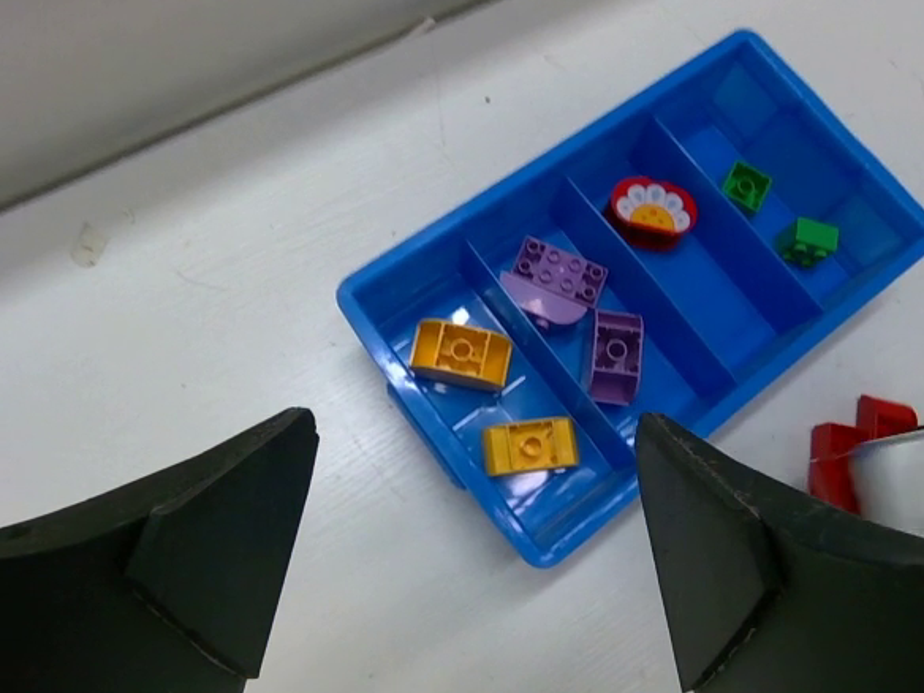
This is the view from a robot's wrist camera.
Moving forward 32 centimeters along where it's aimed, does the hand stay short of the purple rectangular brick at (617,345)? no
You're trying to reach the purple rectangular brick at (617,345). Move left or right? right
